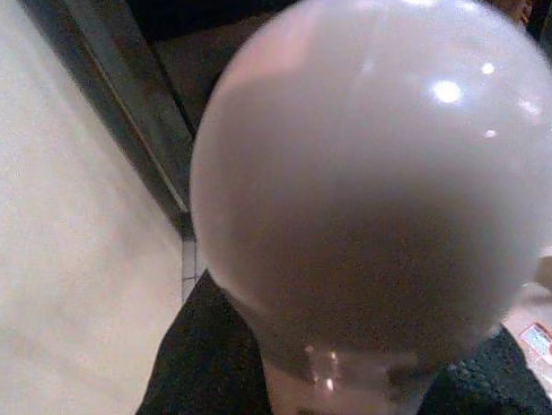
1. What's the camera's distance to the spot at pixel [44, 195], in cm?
About 55.7 cm.
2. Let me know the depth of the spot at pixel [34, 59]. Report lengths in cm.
Maybe 58.7 cm.
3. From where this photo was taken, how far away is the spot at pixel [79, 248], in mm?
Looks like 615 mm.
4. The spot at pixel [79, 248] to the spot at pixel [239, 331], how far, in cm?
Straight line: 60.8 cm.
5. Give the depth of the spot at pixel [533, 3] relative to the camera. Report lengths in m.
It's 0.705 m away.
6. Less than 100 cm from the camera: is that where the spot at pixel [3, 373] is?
Yes
